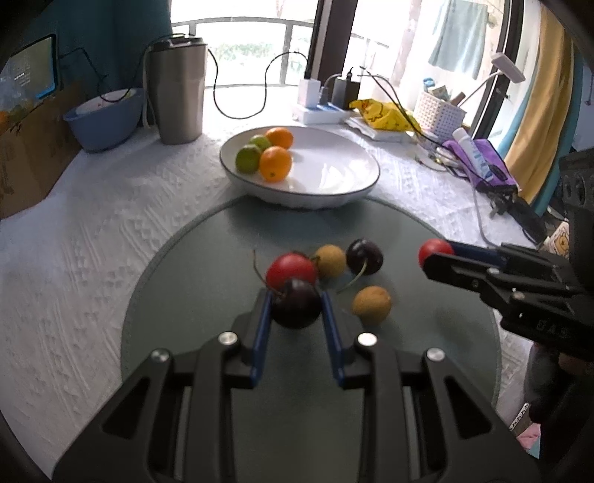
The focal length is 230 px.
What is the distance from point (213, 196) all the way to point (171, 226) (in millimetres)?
54

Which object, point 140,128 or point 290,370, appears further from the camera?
point 140,128

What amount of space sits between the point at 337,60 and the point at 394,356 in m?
0.56

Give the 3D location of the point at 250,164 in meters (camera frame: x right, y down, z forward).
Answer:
(-0.046, -0.076, 0.222)

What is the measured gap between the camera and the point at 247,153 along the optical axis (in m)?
0.22

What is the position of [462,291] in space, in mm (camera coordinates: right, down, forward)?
(159, 49, 168)

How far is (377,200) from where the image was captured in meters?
0.24

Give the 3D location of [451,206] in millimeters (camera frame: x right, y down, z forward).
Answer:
(221, -46, 263)

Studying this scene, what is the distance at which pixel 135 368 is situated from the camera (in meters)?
0.10

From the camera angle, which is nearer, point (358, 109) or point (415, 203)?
point (415, 203)

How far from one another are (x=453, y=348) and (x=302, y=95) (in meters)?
0.45

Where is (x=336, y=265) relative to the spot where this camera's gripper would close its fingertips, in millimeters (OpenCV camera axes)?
(29, -17, 23)

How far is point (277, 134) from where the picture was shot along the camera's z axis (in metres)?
0.26

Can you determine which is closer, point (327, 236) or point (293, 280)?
point (293, 280)

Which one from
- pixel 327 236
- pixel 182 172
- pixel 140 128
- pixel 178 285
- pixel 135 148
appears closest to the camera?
pixel 178 285

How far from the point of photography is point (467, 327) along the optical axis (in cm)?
14.3

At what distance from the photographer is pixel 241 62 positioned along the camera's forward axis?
1.42m

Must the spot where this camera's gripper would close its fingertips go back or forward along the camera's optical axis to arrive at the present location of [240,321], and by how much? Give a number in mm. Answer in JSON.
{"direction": "back", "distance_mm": 39}

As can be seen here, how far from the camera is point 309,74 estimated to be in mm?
354

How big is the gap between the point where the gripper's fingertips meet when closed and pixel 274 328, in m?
0.03

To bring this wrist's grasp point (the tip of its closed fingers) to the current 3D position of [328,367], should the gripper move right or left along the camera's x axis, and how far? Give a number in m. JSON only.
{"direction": "right", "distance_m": 0.021}

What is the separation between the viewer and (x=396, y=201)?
25.0 centimetres

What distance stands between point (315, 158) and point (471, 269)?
0.23 metres

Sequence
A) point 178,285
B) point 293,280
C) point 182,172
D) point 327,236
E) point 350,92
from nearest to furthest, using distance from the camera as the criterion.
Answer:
point 293,280
point 178,285
point 327,236
point 182,172
point 350,92

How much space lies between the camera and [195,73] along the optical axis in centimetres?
22.3

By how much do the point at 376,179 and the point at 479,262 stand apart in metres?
0.13

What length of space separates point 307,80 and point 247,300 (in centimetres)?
39.2
